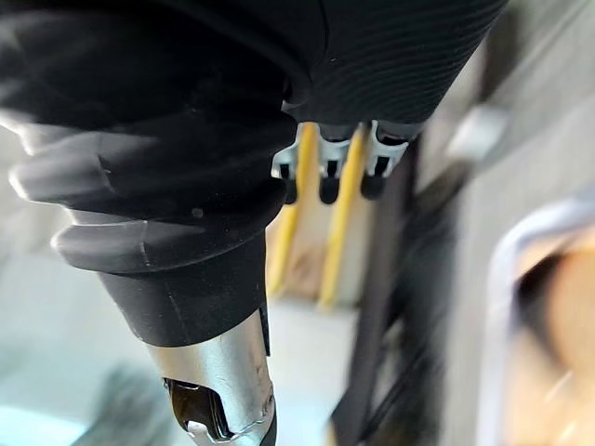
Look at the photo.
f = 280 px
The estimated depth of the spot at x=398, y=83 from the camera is 0.074 m.
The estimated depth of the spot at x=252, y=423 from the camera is 0.122 m.
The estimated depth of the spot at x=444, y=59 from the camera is 0.063 m.
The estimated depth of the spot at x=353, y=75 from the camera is 0.070 m.
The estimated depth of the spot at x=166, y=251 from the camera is 0.064 m.
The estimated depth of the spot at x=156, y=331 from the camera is 0.085 m.
